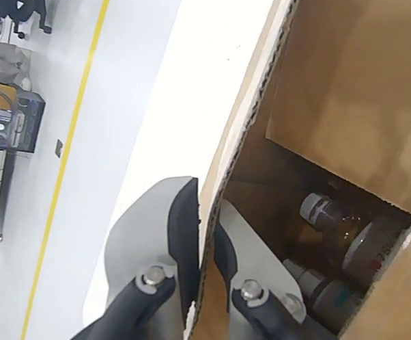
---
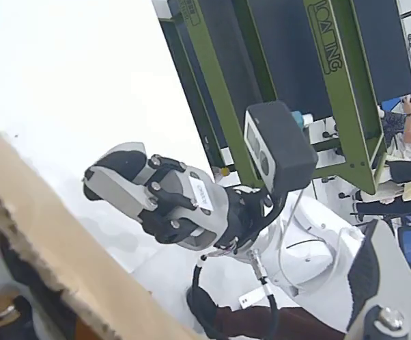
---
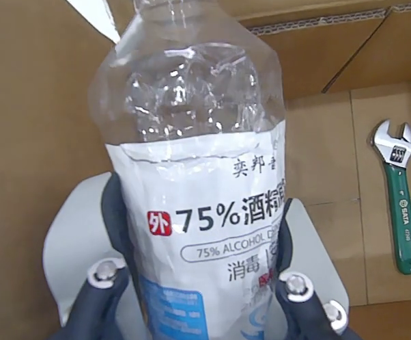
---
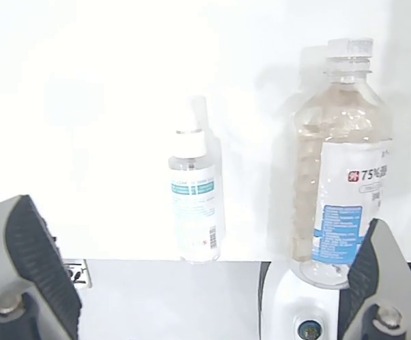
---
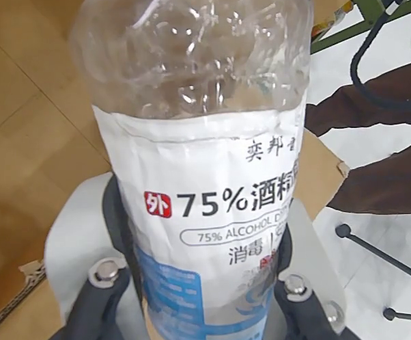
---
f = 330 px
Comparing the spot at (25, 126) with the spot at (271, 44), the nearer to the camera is the spot at (271, 44).
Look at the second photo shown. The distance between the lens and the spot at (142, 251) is 0.4 metres.
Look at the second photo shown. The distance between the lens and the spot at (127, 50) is 0.5 metres.
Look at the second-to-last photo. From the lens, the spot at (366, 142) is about 0.2 metres away.
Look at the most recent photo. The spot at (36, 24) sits 0.4 metres from the camera.
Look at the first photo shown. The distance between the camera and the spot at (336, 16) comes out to 0.2 metres.
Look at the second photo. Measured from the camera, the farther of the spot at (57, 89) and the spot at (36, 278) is the spot at (57, 89).
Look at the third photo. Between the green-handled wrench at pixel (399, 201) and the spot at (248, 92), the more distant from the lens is the green-handled wrench at pixel (399, 201).
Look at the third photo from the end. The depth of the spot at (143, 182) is 0.1 metres.
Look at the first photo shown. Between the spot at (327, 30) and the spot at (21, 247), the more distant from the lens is the spot at (21, 247).
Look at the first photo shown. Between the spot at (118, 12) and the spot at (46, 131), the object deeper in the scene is the spot at (46, 131).
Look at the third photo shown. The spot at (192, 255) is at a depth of 0.1 metres.
